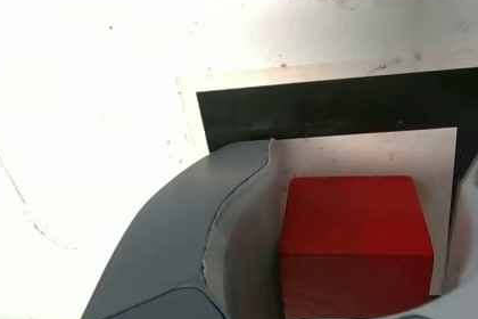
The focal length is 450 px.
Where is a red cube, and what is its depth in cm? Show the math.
Position in the image: (357, 259)
Edges: (280, 249), (431, 245)
Size in pixels = sqrt((431 - 280)**2 + (249 - 245)**2) = 151 px
True size ~ 4.0 cm
Distance = focal length * true size / size in pixels = 450 * 4.0 / 151 = 11.9 cm
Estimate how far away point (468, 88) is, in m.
0.13
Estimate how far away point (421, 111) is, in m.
0.14
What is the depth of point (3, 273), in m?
0.19
